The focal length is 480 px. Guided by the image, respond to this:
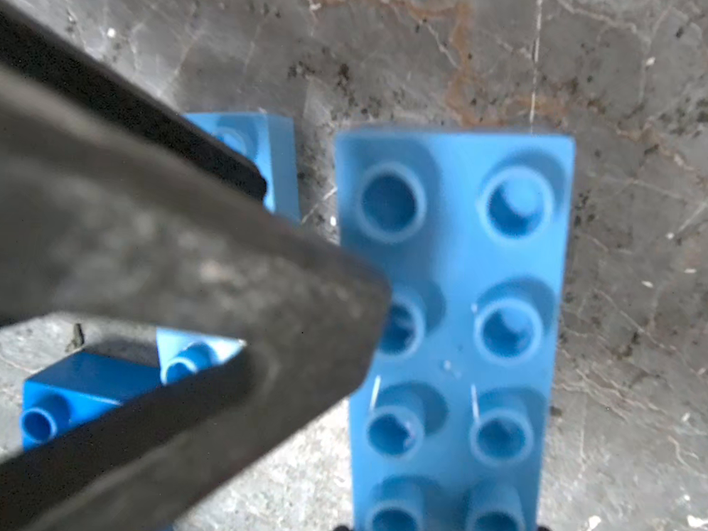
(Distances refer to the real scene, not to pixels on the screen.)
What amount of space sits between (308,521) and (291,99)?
11.6 centimetres

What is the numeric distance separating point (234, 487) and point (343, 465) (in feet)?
0.114

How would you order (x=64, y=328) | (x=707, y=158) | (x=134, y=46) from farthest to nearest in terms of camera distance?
(x=64, y=328), (x=134, y=46), (x=707, y=158)

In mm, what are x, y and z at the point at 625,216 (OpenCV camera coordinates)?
(72, -12, 115)

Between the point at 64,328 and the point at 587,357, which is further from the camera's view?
the point at 64,328

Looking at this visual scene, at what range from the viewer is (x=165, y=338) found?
125 mm

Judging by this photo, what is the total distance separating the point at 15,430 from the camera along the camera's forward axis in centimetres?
16.5

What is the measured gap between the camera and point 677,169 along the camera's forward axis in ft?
0.362

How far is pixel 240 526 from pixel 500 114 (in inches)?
5.46

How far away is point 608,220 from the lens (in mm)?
117

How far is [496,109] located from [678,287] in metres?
0.067

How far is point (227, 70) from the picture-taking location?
0.130 meters

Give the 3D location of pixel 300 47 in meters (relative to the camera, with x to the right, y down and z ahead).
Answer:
(-0.012, -0.050, 0.125)

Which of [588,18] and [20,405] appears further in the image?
[20,405]

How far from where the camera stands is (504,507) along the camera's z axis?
0.235ft

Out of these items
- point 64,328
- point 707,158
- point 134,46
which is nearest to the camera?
point 707,158

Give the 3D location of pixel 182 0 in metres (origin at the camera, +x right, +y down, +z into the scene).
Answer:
(-0.040, -0.060, 0.129)

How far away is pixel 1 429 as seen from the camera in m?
0.166

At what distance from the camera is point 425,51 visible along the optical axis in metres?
0.119

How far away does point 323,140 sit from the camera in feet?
0.422

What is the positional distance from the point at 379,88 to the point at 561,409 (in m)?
0.097

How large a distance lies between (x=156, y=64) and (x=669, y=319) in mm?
149
